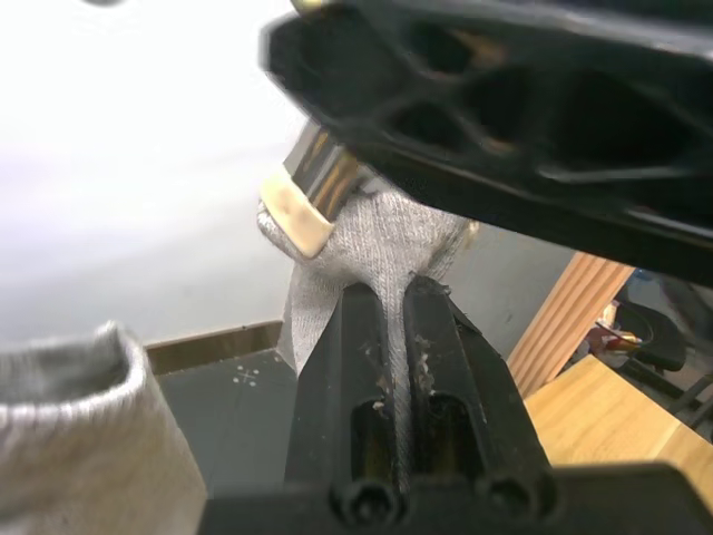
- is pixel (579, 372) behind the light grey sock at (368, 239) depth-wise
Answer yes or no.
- Yes.
